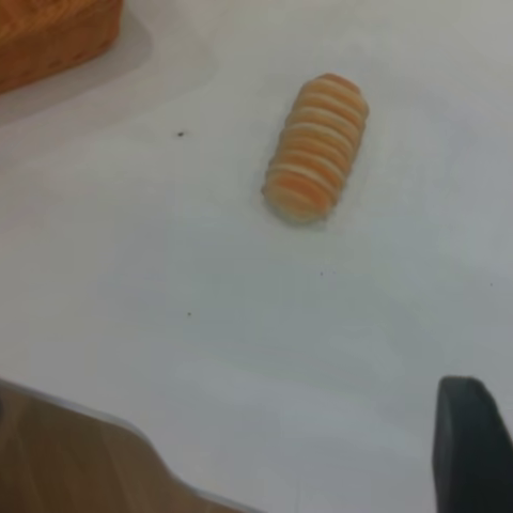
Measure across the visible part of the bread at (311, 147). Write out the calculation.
Actual span ≈ 6.3 cm
Edge pixels: (279, 135), (353, 163)
Span in the image = sqrt((353 - 279)^2 + (163 - 135)^2) = 79 px
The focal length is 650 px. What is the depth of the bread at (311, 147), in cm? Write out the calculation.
Distance from the camera = focal length * actual span / span in the image = 650 * 6.3 / 79 = 51.8 cm
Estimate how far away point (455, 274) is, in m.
0.503
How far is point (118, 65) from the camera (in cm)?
58.9
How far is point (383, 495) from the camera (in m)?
0.411
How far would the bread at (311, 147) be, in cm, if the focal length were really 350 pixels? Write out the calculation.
Distance from the camera = focal length * actual span / span in the image = 350 * 6.3 / 79 = 27.9 cm
